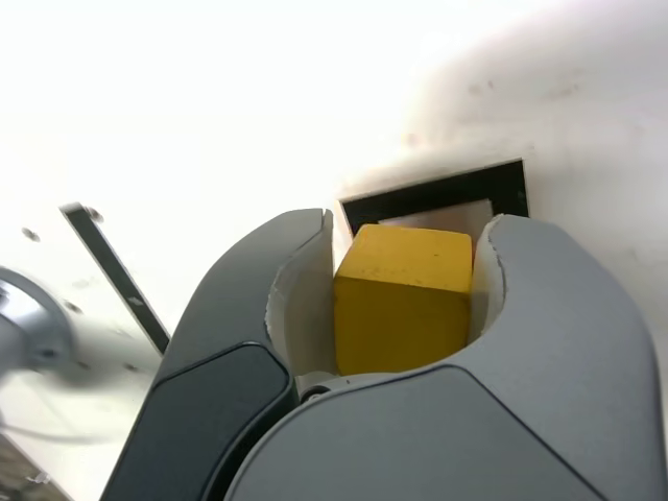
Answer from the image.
Prompt: Tell me: the yellow cube @ <403, 296> or the spot at <511, 427>, which is nearer the camera? Reply in plain English.
Response: Comparing how far the yellow cube @ <403, 296> and the spot at <511, 427> are from the camera, the nearer is the spot at <511, 427>.

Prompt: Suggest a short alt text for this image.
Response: Yellow cube between grey gripper fingers

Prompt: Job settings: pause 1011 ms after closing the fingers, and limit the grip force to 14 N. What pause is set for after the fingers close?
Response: 1011 ms

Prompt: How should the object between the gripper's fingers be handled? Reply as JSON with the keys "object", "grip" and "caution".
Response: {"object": "yellow cube", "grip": "hold it by two opposite side faces", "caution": "keep it level and use only enough force to stop it slipping"}

Prompt: How far is the spot at <459, 126> from me, looking through this camera? Reply in plain English.
Response: The spot at <459, 126> sits 7.9in from the camera.

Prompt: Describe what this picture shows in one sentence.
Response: A grey two-fingered gripper has a yellow cube between its fingers above a white surface with black markings.

Prompt: What's the z-distance of the spot at <326, 58> from the camera? Reply in plain English.
Response: The picture puts the spot at <326, 58> at a depth of 7.7in.

